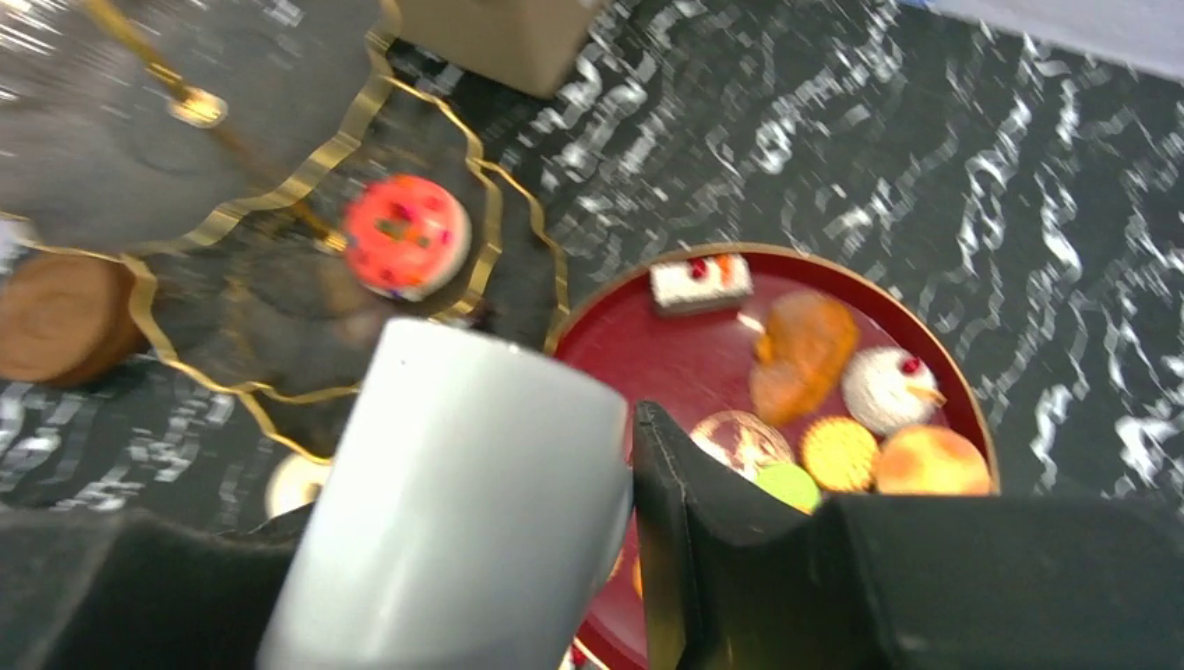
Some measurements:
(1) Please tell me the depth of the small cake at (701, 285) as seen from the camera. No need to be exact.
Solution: around 407 mm
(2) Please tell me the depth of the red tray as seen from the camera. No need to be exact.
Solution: around 432 mm
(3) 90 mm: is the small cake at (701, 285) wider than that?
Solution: no
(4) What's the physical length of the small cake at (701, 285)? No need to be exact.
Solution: around 66 mm
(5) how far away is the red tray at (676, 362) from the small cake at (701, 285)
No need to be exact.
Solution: around 60 mm
